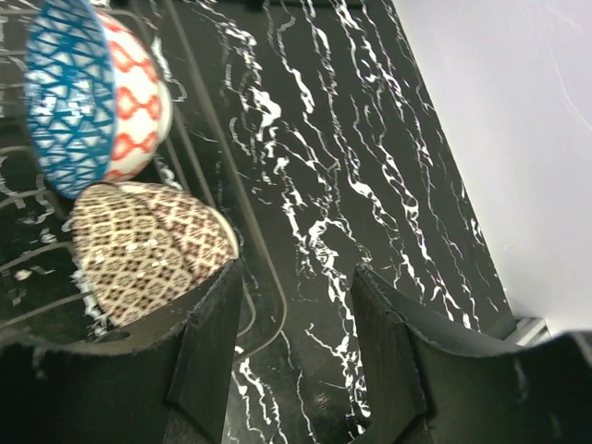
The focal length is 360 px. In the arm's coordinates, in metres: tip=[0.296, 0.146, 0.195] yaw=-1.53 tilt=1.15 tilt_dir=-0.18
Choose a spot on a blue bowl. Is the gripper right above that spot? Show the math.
Blue bowl: pixel (70, 96)
Where the gripper would land: (203, 293)
Offset right in the image ≈ -0.100 m
Offset up in the image ≈ 0.098 m
Image right, in the arm's axes = (cos(yaw), sin(yaw)) = (cos(-1.53), sin(-1.53)) = (0.041, -0.999)
Image up, in the arm's axes = (-sin(yaw), cos(yaw)) = (0.999, 0.041)
Move = offset right · image right + offset up · image up = -0.100 · (0.041, -0.999) + 0.098 · (0.999, 0.041) = (0.094, 0.104) m
Target = tip + move = (0.296, 0.146) + (0.094, 0.104) = (0.390, 0.250) m
Length of the move = √(0.094² + 0.104²) = 0.140 m
Lined up (within 0.02 m)? 0.140 ≥ 0.02, so no
